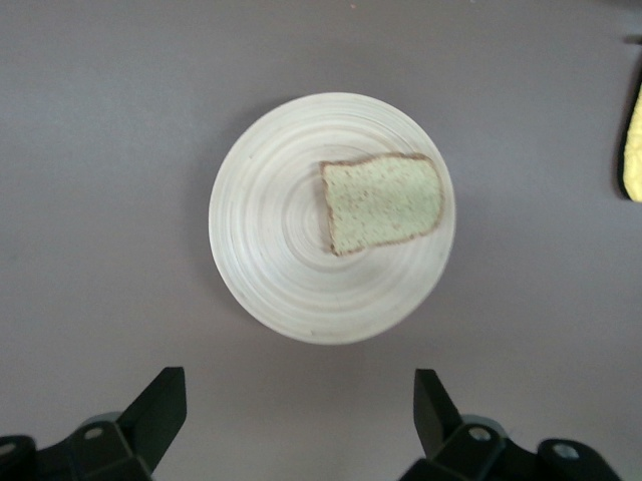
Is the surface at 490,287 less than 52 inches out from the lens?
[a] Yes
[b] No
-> [a]
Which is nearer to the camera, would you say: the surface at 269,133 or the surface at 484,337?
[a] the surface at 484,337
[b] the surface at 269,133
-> [b]
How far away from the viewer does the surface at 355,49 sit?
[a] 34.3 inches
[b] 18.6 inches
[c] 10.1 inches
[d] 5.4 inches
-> [b]
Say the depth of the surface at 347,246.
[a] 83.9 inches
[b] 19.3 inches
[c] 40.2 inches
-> [b]
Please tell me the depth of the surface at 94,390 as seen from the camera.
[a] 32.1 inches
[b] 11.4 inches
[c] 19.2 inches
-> [c]
